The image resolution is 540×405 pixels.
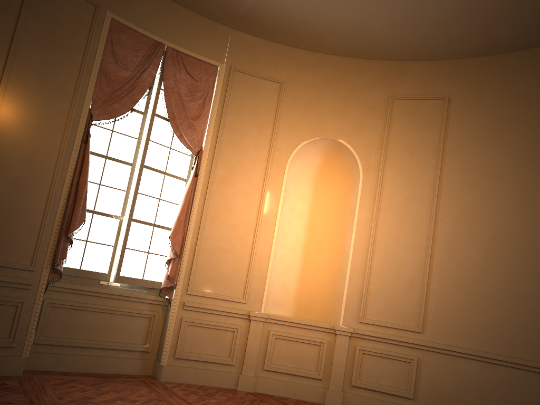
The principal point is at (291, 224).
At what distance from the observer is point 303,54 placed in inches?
237

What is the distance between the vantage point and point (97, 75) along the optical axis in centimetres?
489

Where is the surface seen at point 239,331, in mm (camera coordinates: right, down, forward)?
(-606, 1245, 5399)

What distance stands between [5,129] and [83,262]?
1518 millimetres

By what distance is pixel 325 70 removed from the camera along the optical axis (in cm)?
601

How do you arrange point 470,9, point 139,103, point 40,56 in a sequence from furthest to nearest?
point 139,103
point 470,9
point 40,56

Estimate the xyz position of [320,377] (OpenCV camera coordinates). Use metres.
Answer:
(0.33, 1.76, 5.35)

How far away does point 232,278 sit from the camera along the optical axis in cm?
549

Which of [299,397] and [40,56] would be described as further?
[299,397]

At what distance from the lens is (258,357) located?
5.42 meters

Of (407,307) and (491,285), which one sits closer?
(491,285)

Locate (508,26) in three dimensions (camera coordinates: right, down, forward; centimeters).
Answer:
(228, -208, 492)

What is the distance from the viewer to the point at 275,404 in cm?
490

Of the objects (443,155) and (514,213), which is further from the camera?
(443,155)

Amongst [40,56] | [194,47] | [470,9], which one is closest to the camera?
[40,56]

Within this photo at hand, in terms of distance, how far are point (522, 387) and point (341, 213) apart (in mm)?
2781

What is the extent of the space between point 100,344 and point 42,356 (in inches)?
22.2

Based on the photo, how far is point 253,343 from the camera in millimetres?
5386

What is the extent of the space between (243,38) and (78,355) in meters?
4.15

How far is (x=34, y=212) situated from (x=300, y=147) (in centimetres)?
304

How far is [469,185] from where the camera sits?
5.27m

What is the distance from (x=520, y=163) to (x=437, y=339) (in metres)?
2.10

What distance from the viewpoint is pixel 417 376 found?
16.7ft
